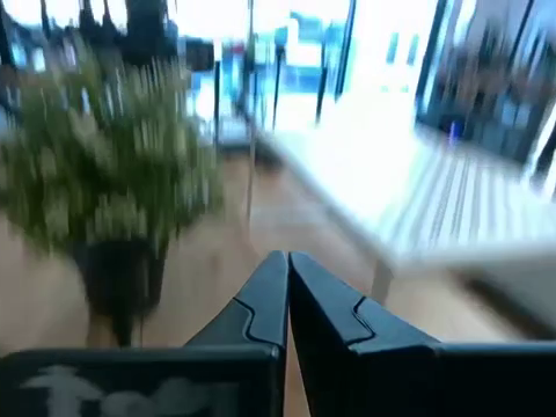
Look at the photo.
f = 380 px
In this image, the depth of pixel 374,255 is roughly 231 millimetres.
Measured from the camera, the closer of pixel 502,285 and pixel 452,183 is pixel 452,183.
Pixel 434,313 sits 398 millimetres from the camera.
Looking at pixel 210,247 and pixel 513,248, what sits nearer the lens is pixel 513,248.
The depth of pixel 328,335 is 70 millimetres.
